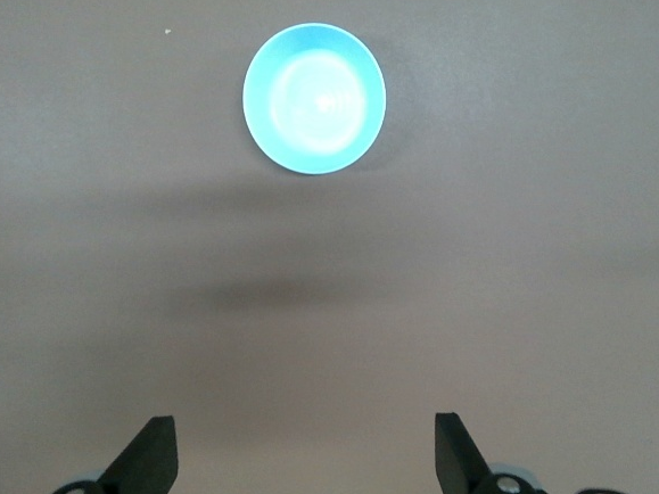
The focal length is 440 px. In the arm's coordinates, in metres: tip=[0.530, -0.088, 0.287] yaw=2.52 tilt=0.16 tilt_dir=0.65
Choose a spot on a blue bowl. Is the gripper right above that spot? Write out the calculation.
Blue bowl: at (314, 98)
Where the gripper would land: (335, 243)
Offset right in the picture: about -0.017 m
Offset up in the picture: about 0.140 m
Picture right, in the arm's axes = (cos(yaw), sin(yaw)) = (cos(2.52), sin(2.52)) = (-0.813, 0.582)
Picture up, in the arm's axes = (-sin(yaw), cos(yaw)) = (-0.582, -0.813)
Move = offset right * picture right + offset up * picture up = -0.017 * (-0.813, 0.582) + 0.140 * (-0.582, -0.813) = (-0.068, -0.124) m
Target = tip + move = (0.530, -0.088) + (-0.068, -0.124) = (0.462, -0.212) m
Length of the move = sqrt((-0.068)^2 + (-0.124)^2) = 0.141 m
Lined up (within 0.02 m)? 0.141 >= 0.02, so no
